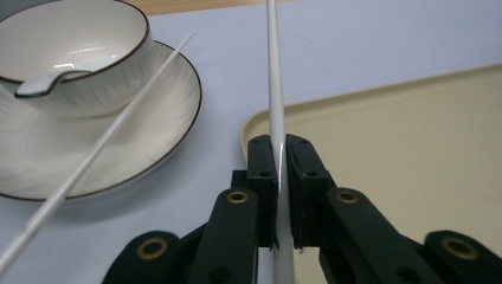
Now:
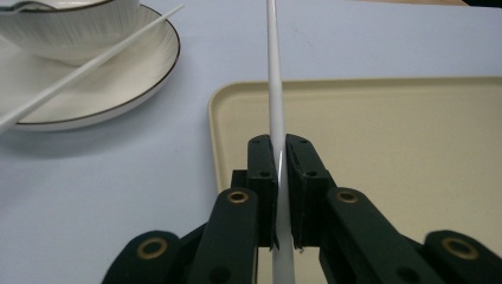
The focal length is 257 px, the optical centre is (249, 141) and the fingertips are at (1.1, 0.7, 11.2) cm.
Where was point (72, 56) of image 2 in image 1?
[98, 111]
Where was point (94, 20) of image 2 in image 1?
[117, 76]
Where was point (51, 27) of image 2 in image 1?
[78, 92]
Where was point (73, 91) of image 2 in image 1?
[103, 145]
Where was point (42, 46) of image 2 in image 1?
[68, 109]
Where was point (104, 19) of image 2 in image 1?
[127, 72]
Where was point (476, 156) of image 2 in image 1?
out of view
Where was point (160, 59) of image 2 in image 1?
[180, 95]
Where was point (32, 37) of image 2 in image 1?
[60, 104]
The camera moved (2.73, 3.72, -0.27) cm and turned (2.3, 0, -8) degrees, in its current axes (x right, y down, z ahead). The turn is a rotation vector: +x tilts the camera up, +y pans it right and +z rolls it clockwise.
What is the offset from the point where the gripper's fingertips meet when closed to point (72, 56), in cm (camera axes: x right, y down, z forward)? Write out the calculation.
Same point in image 1: (98, 111)
Lens distortion: small
With the camera's turn undone = (98, 111) rotated by (-2.3, 0, 8) degrees = (104, 101)
Parallax in y = 101 - 56 = 45 px
Pixels from centre = 101 - 141 = -40 px
Depth = (focal length · move down - pixels from centre · move ahead) / parallax = (257 · 3.72 - (-40) · (-0.27)) / 45 = (956.04 - 10.8) / 45 = 945.24 / 45 = 21.0 cm
Right of the camera ≈ -14.6 cm
Down from the camera ≈ -7.1 cm
From the fingertips = (right, down, depth) - fingertips = (-14.6, -7.1, 21.0) - (1.1, 0.7, 11.2) = (-15.7, -7.8, 9.8) cm
Would closing now pinch that exact spot? no
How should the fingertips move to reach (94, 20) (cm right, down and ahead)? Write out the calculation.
Same point in image 1: (117, 76)
Lens distortion: small
With the camera's turn undone = (117, 76) rotated by (-2.3, 0, 8) degrees = (128, 69)
Parallax in y = 69 - 20 = 49 px
Pixels from centre = 69 - 141 = -72 px
Depth = (focal length · move down - pixels from centre · move ahead) / parallax = (257 · 3.72 - (-72) · (-0.27)) / 49 = (956.04 - 19.44) / 49 = 936.6 / 49 = 19.1 cm
Right of the camera ≈ -11.7 cm
Down from the camera ≈ -9.1 cm
From the fingertips = (right, down, depth) - fingertips = (-11.7, -9.1, 19.1) - (1.1, 0.7, 11.2) = (-12.8, -9.8, 7.9) cm
Would closing now pinch that exact spot? no
